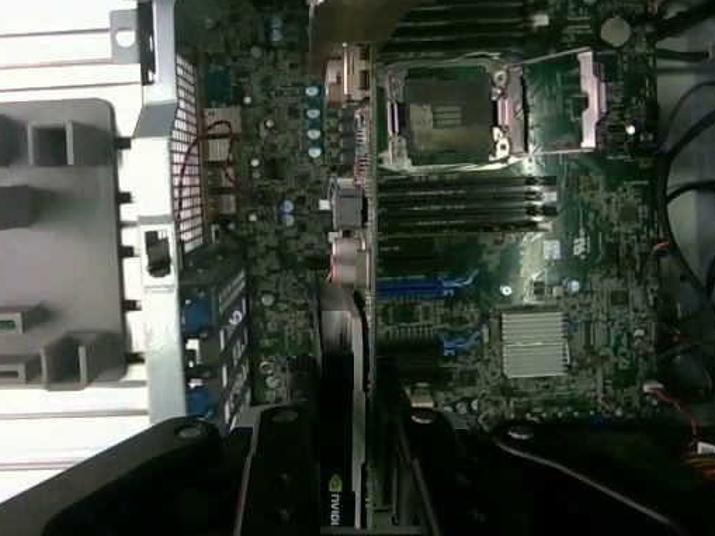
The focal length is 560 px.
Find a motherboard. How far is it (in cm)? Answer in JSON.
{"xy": [512, 201], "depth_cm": 37.5}
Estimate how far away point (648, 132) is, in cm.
37.1
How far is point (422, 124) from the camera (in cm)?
37.5
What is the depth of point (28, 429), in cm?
41.3
